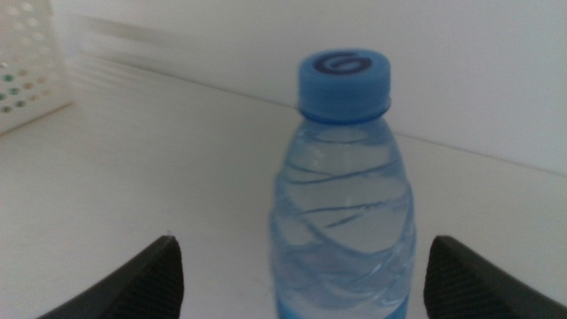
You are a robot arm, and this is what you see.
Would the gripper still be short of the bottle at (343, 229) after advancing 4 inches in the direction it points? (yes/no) yes
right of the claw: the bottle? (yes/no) yes
